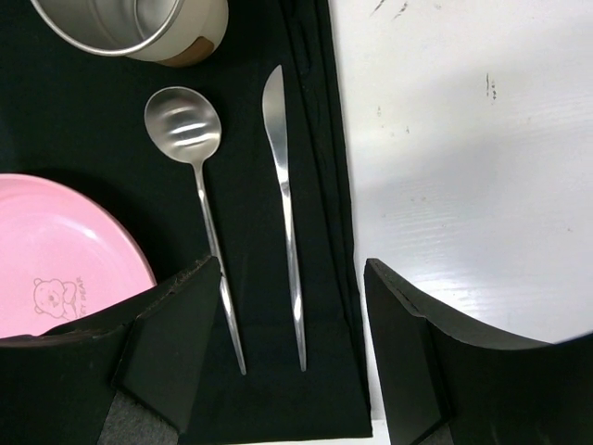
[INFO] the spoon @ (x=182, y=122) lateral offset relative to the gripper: left: 7.3 cm
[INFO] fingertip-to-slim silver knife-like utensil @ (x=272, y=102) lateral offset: left: 1.6 cm
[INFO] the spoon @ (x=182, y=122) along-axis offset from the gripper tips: 11.4 cm
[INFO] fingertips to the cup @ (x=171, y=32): 12.2 cm
